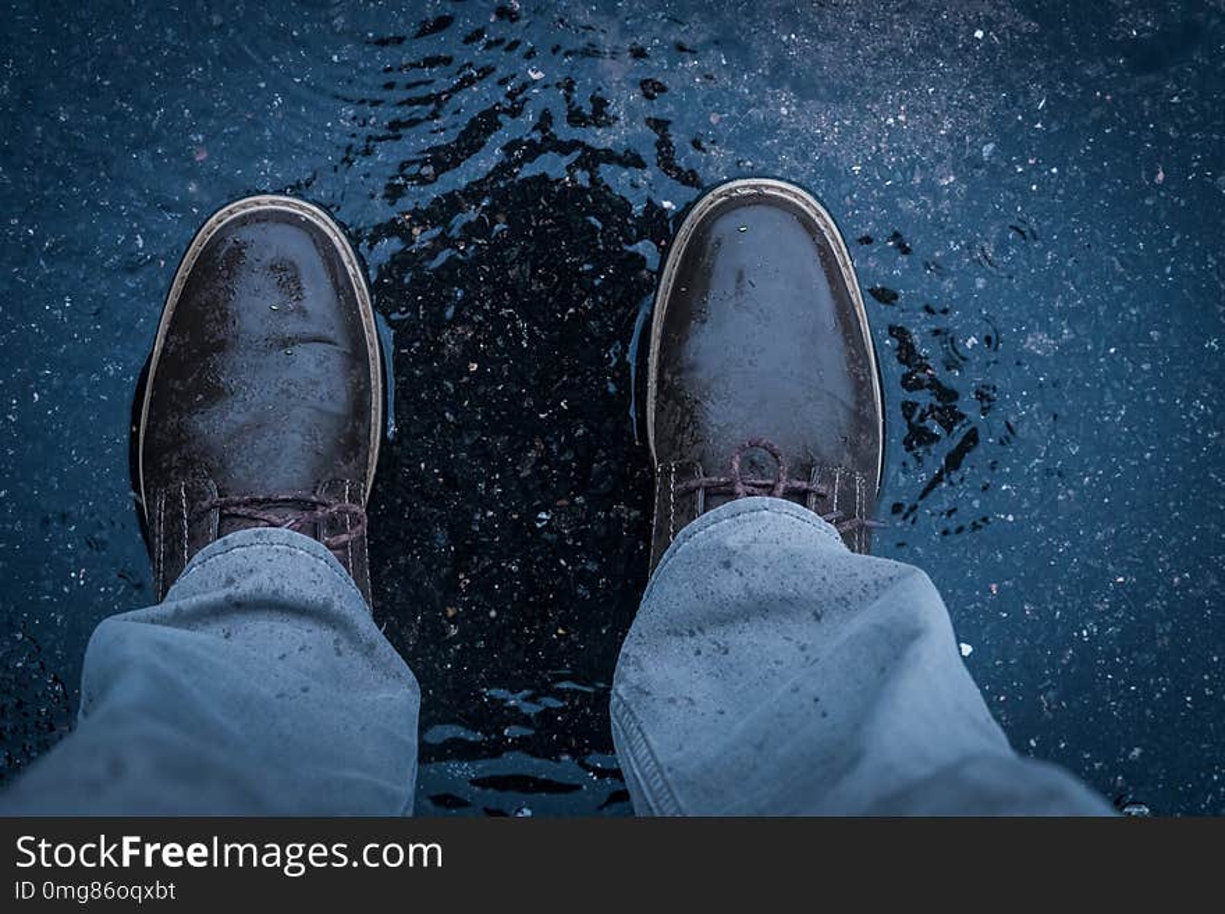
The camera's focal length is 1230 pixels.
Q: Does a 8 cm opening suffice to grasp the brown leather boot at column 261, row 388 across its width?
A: no
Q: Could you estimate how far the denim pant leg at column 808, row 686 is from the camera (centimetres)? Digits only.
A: 43.8
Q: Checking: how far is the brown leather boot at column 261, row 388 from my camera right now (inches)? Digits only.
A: 22.0
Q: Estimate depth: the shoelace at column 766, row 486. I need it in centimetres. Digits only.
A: 55.2
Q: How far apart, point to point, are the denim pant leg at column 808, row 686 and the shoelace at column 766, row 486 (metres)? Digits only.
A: 0.133
